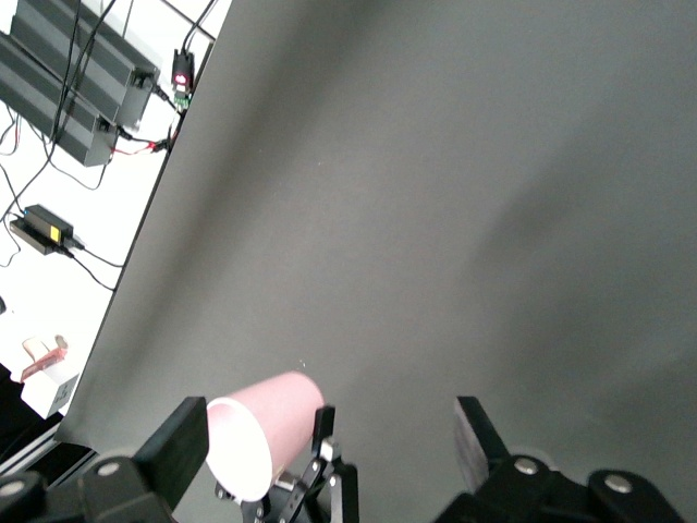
What distance is the cup from the camera at? 0.304 meters
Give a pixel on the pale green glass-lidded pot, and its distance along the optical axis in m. I don't see the pale green glass-lidded pot anywhere in the frame.
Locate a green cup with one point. The camera can't see the green cup from here.
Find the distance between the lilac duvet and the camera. I don't see a lilac duvet.
Which of the two, the spot at (615, 325) or the spot at (258, 374), is further from the camera? the spot at (258, 374)
